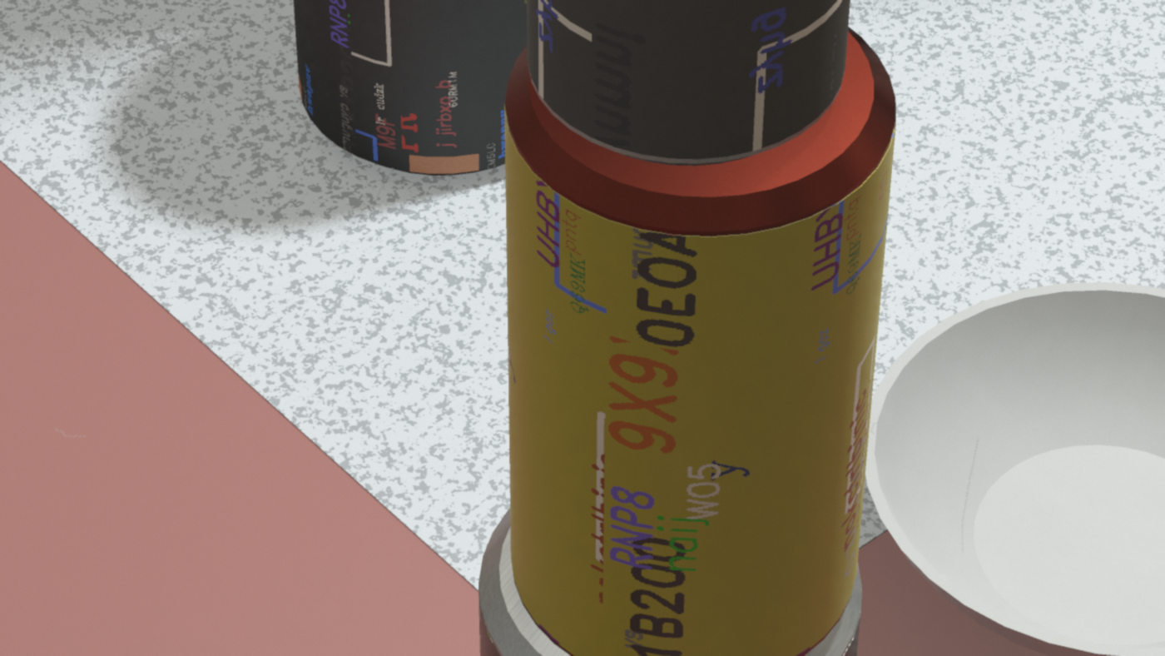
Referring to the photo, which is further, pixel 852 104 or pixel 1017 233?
pixel 1017 233

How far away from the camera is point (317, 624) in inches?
33.44

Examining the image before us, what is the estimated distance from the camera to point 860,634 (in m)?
0.85

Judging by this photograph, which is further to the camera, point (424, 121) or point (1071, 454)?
point (424, 121)

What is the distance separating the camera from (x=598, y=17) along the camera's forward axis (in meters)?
0.55

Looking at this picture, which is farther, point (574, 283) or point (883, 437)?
point (883, 437)

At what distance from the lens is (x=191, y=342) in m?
0.92

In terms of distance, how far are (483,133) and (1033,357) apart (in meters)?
0.17

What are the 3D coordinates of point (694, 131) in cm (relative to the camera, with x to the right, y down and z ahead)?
(1.8, -3.2, 55.7)

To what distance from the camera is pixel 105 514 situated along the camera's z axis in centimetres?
87.6

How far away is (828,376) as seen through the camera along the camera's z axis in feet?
1.96

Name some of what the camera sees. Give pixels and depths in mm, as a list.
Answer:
- can [693,379]: 585 mm

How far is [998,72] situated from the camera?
1003 mm

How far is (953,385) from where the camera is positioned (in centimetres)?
87.9

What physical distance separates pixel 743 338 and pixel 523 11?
36.4 cm

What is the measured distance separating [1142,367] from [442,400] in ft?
0.59

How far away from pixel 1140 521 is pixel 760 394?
0.993 feet

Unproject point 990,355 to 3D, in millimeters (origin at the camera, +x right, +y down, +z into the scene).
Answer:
(104, 7, 885)
